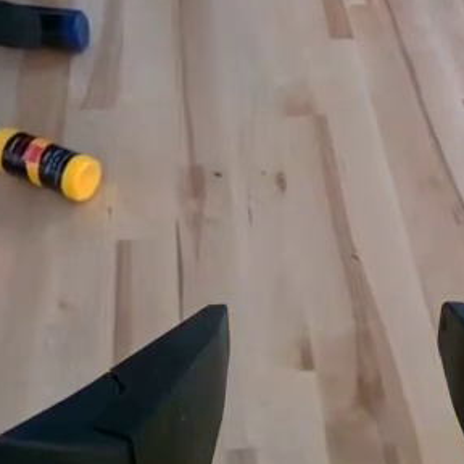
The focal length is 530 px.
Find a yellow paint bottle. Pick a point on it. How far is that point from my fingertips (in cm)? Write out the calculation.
Where the fingertips would meet: at (349, 332), depth ≈ 10.9 cm
Yellow paint bottle: at (21, 155), depth ≈ 38.0 cm
Ahead = object depth - fingertip depth = 38.0 - 10.9 = 27.1 cm
Right of the fingertips ≈ -21.1 cm
Down from the fingertips ≈ -8.1 cm
Distance = √(ahead² + right² + down²) = √(27.1² + (-21.1)² + (-8.1)²) = 35.3 cm
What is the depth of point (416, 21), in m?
0.538
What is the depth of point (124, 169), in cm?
41.8
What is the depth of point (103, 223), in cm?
39.4
